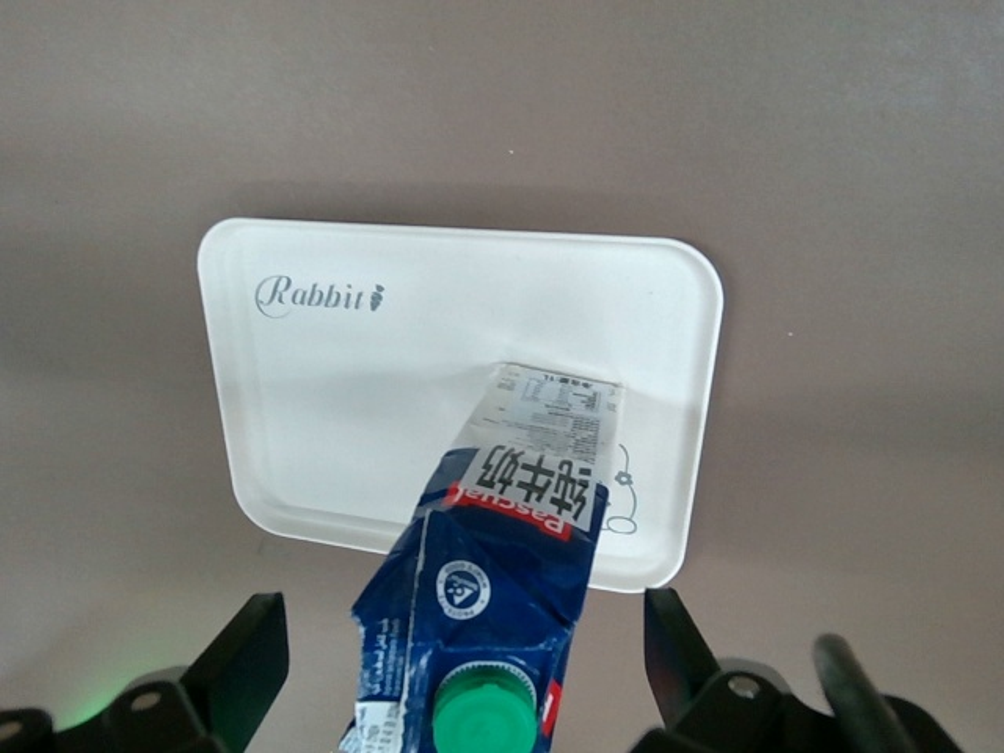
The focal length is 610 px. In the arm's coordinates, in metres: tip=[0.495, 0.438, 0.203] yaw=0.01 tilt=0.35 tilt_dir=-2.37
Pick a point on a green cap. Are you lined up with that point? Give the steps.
Green cap: pixel (487, 709)
Going straight down, the gripper lands at: (489, 548)
Gap right in the image ≈ 0.009 m
Gap up in the image ≈ -0.026 m
Image right, in the arm's axes = (cos(yaw), sin(yaw)) = (cos(0.01), sin(0.01)) = (1.000, 0.010)
Image up, in the arm's axes = (-sin(yaw), cos(yaw)) = (-0.010, 1.000)
Move = gap right × image right + gap up × image up = 0.009 × (1.000, 0.010) + (-0.026) × (-0.010, 1.000) = (0.009, -0.026) m
Target = tip + move = (0.495, 0.438) + (0.009, -0.026) = (0.504, 0.412) m
Length of the move = √(0.009² + (-0.026)²) = 0.028 m
Lined up (within 0.02 m)? 0.028 ≥ 0.02, so no
